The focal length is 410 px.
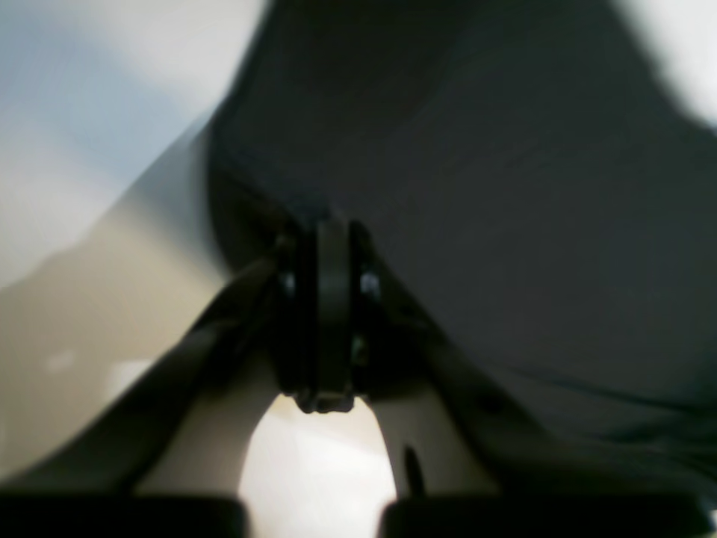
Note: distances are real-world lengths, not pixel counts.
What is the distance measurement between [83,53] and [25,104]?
1.24 inches

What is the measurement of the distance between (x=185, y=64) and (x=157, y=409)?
0.571 feet

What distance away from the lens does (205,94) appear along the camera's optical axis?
0.603 ft

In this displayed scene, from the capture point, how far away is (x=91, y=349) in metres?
0.16

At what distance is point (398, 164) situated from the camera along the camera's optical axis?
218 millimetres

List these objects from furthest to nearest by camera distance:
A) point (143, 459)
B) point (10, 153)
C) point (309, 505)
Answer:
1. point (309, 505)
2. point (10, 153)
3. point (143, 459)

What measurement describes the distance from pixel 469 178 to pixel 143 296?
183 millimetres

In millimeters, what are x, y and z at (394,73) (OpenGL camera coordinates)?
(19, 104, -219)

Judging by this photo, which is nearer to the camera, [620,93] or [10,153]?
[10,153]

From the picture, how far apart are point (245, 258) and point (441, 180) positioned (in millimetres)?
117

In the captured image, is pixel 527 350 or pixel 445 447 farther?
pixel 527 350

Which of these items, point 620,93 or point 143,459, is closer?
point 143,459

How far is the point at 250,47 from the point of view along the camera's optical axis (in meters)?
0.19

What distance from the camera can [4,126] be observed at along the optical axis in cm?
14.6

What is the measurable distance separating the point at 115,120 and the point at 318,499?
0.681ft

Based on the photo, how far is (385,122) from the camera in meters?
0.21

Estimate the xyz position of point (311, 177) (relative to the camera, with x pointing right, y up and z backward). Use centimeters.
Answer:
(-2.4, 4.4, -19.6)

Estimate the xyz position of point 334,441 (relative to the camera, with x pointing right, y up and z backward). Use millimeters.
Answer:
(-13, -92, -215)

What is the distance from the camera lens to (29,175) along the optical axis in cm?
15.0

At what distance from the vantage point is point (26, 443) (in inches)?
6.02

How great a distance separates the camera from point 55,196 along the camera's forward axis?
6.11 inches

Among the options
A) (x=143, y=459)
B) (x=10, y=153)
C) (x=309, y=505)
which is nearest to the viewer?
(x=143, y=459)

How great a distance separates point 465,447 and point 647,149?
34.3 cm
